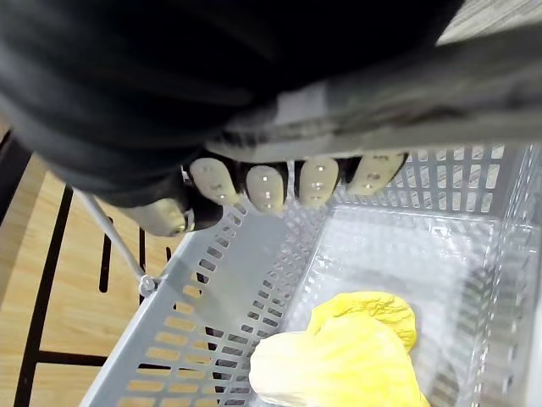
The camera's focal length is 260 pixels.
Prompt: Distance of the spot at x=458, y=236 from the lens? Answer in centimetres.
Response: About 27.1 centimetres

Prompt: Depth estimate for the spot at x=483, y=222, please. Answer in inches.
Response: About 10.4 inches

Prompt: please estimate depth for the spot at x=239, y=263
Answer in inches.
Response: About 10.1 inches

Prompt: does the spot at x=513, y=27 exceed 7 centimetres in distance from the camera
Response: No

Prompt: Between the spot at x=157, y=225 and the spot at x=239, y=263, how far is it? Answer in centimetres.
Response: About 17.1 centimetres

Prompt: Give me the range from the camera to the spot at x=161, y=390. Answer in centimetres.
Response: About 19.6 centimetres

